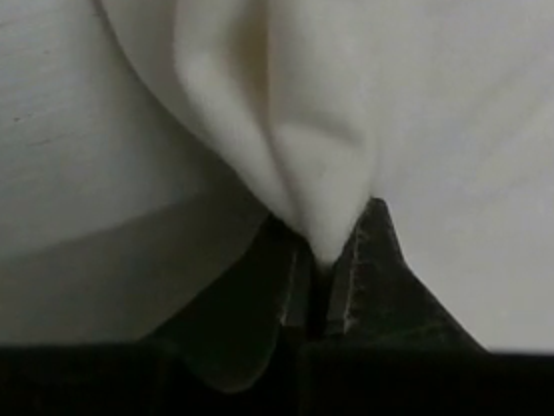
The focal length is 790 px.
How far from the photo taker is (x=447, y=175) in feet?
0.557

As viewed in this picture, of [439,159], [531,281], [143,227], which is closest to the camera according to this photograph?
[143,227]

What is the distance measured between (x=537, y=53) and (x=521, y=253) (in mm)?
53

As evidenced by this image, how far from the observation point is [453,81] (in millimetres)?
162

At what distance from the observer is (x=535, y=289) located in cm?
21.1

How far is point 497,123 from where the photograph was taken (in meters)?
0.175

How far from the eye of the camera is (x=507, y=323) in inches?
8.17

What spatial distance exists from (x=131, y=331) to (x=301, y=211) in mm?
40

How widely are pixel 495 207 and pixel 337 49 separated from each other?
0.258 feet

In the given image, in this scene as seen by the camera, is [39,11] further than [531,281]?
No

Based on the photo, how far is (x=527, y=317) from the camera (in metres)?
0.213

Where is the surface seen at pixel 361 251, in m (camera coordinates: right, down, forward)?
(0.012, 0.006, 0.112)

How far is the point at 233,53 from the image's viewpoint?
0.396 feet

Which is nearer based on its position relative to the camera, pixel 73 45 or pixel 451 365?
pixel 451 365

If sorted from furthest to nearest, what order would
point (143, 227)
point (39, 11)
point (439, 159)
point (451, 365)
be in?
1. point (439, 159)
2. point (143, 227)
3. point (39, 11)
4. point (451, 365)

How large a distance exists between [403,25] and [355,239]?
0.051 meters

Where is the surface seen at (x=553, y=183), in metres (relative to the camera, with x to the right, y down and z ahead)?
(0.072, -0.006, 0.198)

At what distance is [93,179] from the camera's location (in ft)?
0.419

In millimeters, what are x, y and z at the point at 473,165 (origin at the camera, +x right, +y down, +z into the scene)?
(44, -10, 175)

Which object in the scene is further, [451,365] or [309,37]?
[309,37]

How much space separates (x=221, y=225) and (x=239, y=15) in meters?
0.043

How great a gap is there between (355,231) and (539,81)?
0.085 metres

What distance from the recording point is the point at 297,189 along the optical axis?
124 millimetres
